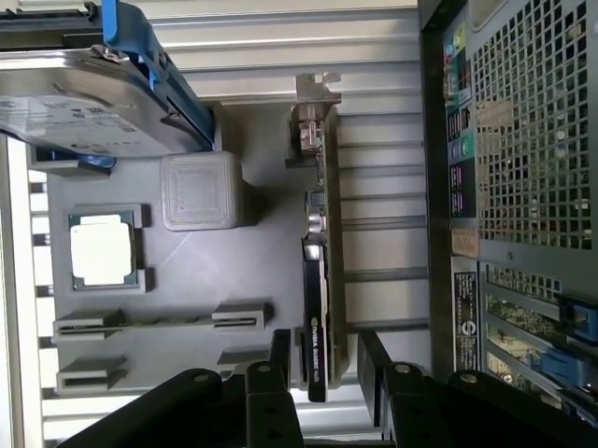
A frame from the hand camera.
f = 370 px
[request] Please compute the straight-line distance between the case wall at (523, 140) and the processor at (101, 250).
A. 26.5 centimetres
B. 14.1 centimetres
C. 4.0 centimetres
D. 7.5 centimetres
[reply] A.
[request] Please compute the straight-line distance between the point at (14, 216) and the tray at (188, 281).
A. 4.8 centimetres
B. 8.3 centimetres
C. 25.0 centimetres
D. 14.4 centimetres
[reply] D.
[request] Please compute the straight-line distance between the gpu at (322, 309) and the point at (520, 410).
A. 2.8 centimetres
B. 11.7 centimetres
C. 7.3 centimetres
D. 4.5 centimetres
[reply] B.
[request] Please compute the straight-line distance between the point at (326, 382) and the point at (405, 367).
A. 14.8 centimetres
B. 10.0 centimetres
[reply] B.
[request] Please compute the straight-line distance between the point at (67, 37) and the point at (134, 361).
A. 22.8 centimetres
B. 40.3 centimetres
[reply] A.
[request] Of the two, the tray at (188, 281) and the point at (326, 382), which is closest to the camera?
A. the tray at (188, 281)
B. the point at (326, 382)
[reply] B.
